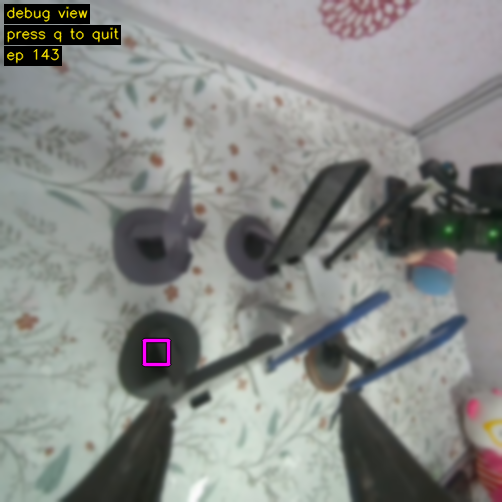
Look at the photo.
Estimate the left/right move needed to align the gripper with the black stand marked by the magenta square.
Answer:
The TCP must translate sideways to align with the black stand marked by the magenta square, by 10.5 cm to the left.
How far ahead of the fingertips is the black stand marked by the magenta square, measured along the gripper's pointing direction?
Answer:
Looking down the gripper's axis, the fingertips are behind the black stand marked by the magenta square by 15.7 cm.
